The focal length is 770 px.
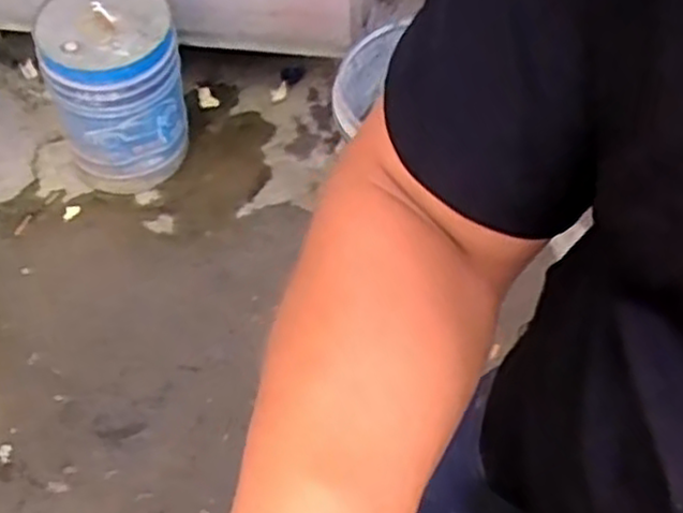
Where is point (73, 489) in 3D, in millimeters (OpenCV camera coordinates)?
(-471, 412, 1293)

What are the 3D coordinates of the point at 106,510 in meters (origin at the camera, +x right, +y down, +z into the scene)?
(-0.403, 0.439, 1.273)

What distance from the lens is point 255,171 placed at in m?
1.75

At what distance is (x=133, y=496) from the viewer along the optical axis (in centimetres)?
128.2

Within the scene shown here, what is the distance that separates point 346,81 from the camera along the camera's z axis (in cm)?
140.1

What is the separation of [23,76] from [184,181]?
60.6cm

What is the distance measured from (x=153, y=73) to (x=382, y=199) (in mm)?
1259

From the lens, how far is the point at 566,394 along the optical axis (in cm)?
37.5

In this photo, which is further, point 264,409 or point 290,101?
point 290,101

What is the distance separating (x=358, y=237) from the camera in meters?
0.32

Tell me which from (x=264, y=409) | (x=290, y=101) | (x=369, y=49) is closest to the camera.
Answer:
(x=264, y=409)

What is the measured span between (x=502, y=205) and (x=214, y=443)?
3.670ft

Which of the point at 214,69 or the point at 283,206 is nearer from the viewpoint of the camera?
the point at 283,206

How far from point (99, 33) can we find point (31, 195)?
18.04 inches

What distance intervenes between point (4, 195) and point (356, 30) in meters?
0.87

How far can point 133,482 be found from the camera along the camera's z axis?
129.2 cm

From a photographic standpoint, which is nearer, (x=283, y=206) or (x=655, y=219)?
(x=655, y=219)

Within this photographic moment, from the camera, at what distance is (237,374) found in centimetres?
141.0

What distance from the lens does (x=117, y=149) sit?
5.181 feet

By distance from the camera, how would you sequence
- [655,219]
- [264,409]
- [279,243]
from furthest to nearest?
[279,243] → [264,409] → [655,219]

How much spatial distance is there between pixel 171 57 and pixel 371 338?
4.379 ft

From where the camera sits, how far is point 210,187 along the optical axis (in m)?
1.73

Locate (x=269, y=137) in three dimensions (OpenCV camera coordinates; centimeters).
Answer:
(-16.9, -27.5, 181.4)
